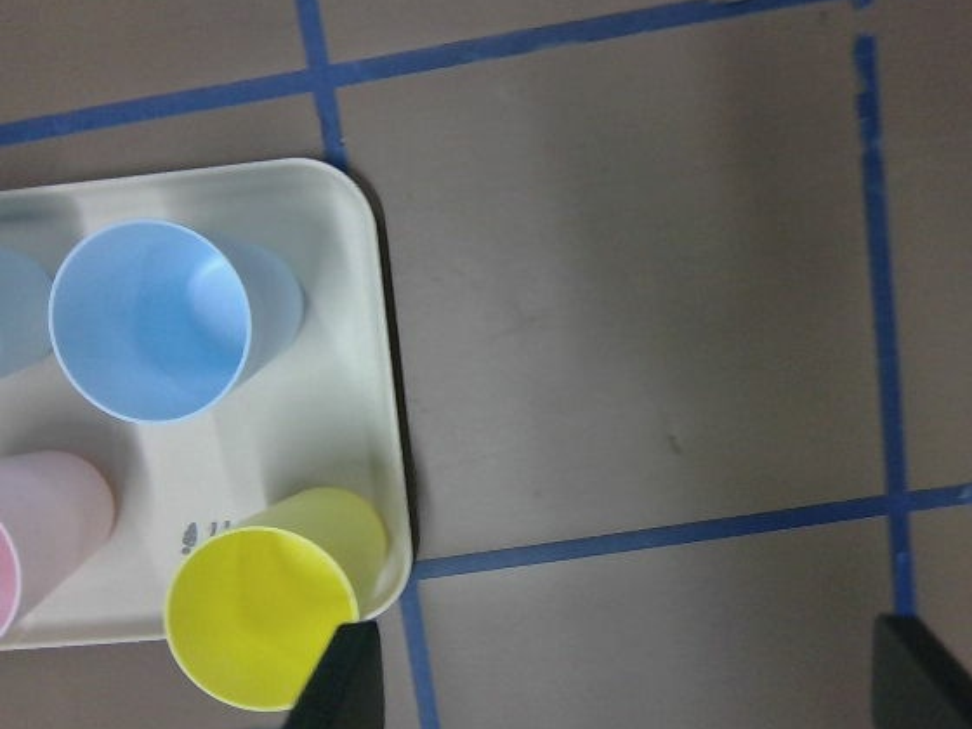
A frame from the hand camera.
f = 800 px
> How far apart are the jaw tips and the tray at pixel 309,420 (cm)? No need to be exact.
Around 26 cm
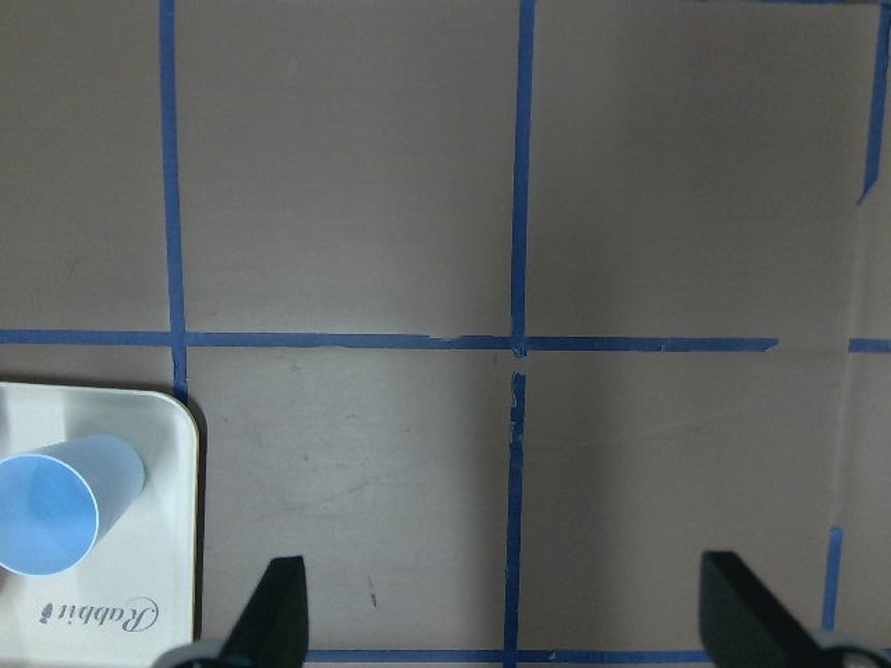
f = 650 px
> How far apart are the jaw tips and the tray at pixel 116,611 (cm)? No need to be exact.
Around 43 cm
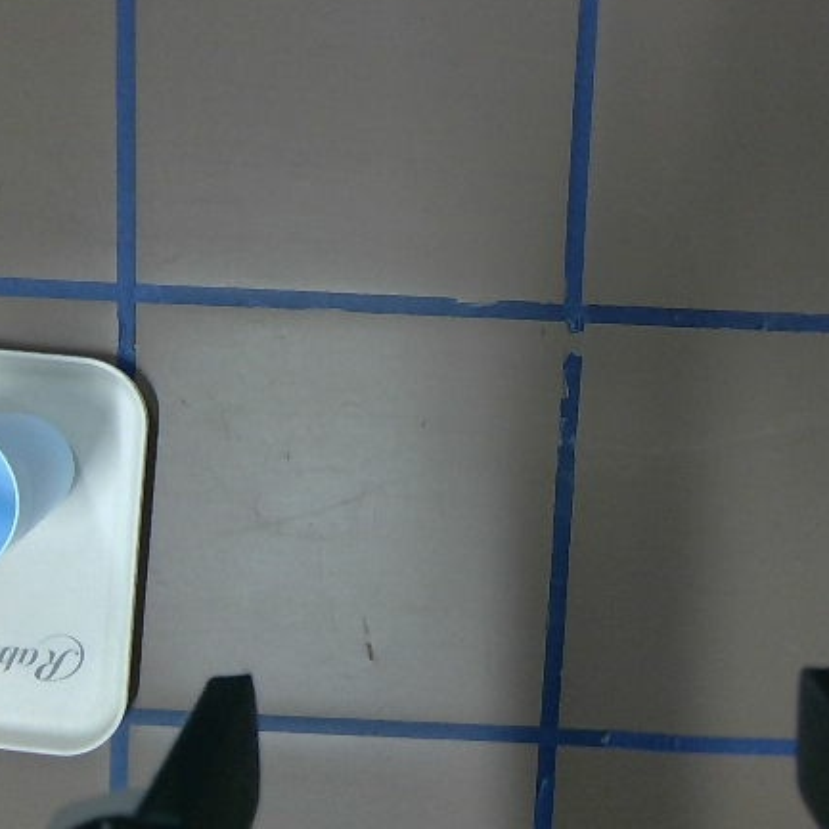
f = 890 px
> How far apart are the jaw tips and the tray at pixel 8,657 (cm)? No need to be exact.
Around 44 cm
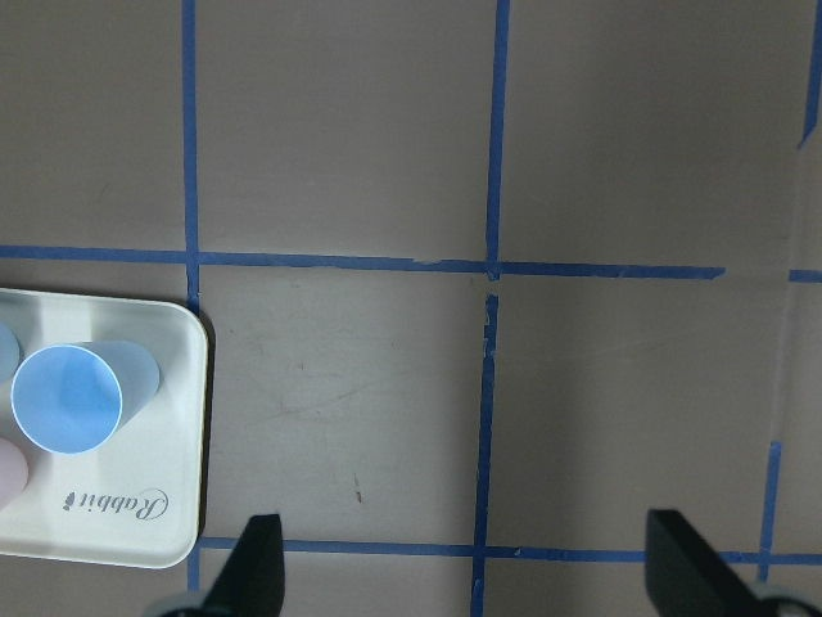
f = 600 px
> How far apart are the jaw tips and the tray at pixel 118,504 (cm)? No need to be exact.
Around 44 cm
